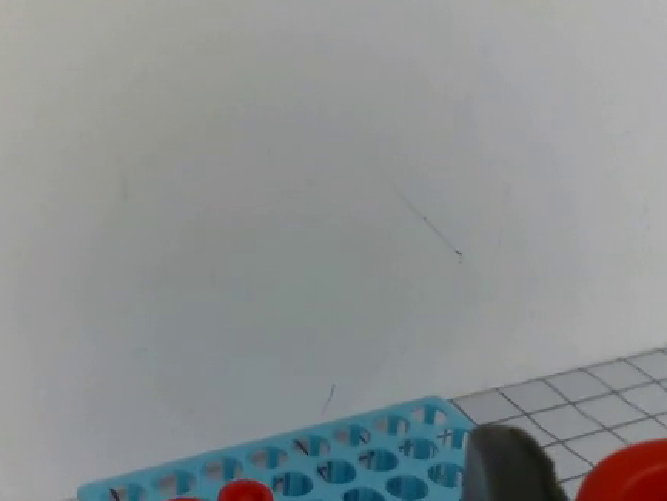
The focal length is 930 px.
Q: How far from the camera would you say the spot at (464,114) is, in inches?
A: 27.6
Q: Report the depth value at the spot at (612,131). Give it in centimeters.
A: 78.4
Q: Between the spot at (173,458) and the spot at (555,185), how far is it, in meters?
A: 0.374
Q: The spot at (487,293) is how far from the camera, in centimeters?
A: 78.5
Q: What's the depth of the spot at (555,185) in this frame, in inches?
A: 30.6
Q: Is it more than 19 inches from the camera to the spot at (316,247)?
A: yep
